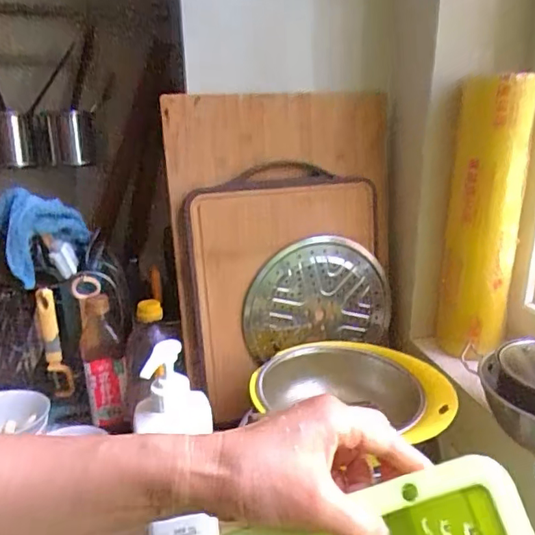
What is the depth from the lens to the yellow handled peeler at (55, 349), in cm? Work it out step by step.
Opposite edges: (39, 288), (66, 397)
Real span across the view ≈ 18.0 cm
Span in pixels = √((66 - 39)² + (397 - 288)²) = 112 px
Focal length ≈ 510 px
Depth = focal length × real span / span in pixels = 510 × 18.0 / 112 = 82.0 cm
